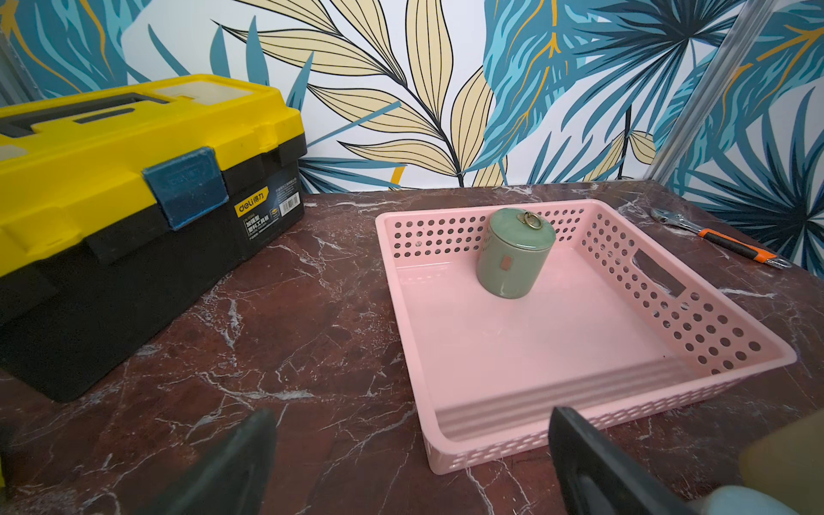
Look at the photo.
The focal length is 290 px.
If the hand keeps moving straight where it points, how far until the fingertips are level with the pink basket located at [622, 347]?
Around 19.6 centimetres forward.
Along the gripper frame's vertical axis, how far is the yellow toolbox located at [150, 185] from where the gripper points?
Move 2.7 centimetres up.
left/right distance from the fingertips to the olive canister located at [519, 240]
Best guess: 12.5 centimetres to the right.
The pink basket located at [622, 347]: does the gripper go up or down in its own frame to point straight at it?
The gripper should go down.
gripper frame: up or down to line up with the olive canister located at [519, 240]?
Go down.
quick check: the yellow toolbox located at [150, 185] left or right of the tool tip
Left, as far as I can tell.
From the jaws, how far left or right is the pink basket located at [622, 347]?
About 25.0 centimetres to the right.
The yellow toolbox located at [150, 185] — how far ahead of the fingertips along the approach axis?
About 18.6 centimetres, forward only.
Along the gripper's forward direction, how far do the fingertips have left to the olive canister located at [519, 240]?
Around 24.3 centimetres forward.
